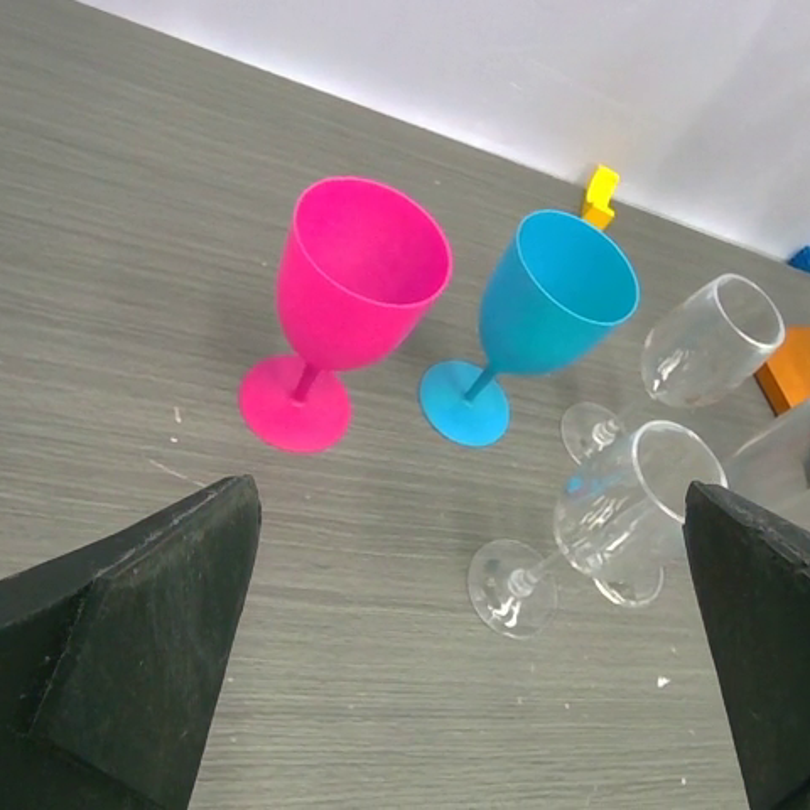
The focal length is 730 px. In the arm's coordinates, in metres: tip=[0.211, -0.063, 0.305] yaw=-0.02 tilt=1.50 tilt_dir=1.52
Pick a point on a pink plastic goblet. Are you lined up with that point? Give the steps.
Pink plastic goblet: at (365, 262)
Spot straight below the gripper: (218, 751)
Gap right in the image ≈ 0.013 m
Gap up in the image ≈ 0.243 m
Image right, in the arm's axes = (cos(yaw), sin(yaw)) = (cos(-0.02), sin(-0.02)) = (1.000, -0.020)
Image up, in the arm's axes = (-sin(yaw), cos(yaw)) = (0.020, 1.000)
Move = gap right × image right + gap up × image up = 0.013 × (1.000, -0.020) + 0.243 × (0.020, 1.000) = (0.018, 0.243) m
Target = tip + move = (0.211, -0.063) + (0.018, 0.243) = (0.229, 0.180) m
Length of the move = √(0.018² + 0.243²) = 0.244 m
Lined up (within 0.02 m)? 0.244 ≥ 0.02, so no
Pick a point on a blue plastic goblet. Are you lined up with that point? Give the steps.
Blue plastic goblet: at (544, 313)
Spot straight below the gripper: (218, 751)
Gap right in the image ≈ 0.109 m
Gap up in the image ≈ 0.211 m
Image right, in the arm's axes = (cos(yaw), sin(yaw)) = (cos(-0.02), sin(-0.02)) = (1.000, -0.020)
Image up, in the arm's axes = (-sin(yaw), cos(yaw)) = (0.020, 1.000)
Move = gap right × image right + gap up × image up = 0.109 × (1.000, -0.020) + 0.211 × (0.020, 1.000) = (0.113, 0.209) m
Target = tip + move = (0.211, -0.063) + (0.113, 0.209) = (0.324, 0.146) m
Length of the move = √(0.113² + 0.209²) = 0.238 m
Lined up (within 0.02 m)? 0.238 ≥ 0.02, so no
